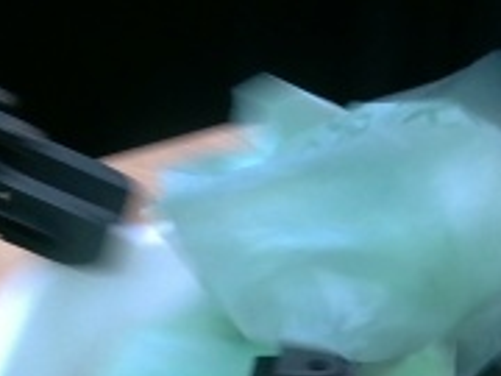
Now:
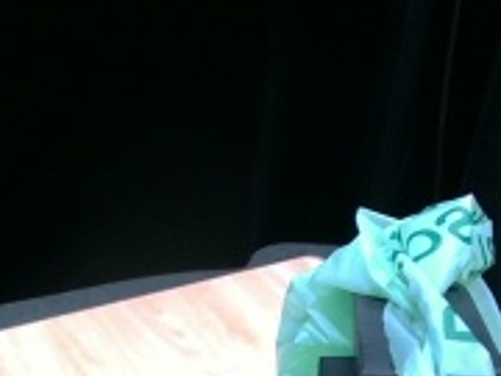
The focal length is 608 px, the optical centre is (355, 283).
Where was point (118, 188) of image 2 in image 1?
[96, 91]
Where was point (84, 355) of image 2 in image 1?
hidden
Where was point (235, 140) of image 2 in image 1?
[215, 29]
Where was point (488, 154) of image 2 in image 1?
[489, 20]
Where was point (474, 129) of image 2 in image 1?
out of view
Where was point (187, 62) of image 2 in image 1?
out of view
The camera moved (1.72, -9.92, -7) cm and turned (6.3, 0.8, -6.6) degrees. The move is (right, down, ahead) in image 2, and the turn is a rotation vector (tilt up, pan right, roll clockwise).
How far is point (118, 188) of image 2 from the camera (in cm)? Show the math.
In image 1: (96, 91)
Lens distortion: small
Without the rotation = (96, 91) rotated by (-6.3, -0.8, 6.6) degrees = (113, 133)
Disparity in y = 133 - 188 = -55 px
Pixels from centre = 133 - 283 = -150 px
Depth = (focal length * move down - pixels from centre * move ahead) / disparity = (608 * (-9.92) - (-150) * (-7)) / (-55) = (-6031.36 - 1050) / (-55) = -7081.36 / (-55) = 128.8 cm
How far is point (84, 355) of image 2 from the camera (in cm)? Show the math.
In image 1: hidden, so can't triangulate
Estimated depth ~ 58.9 cm
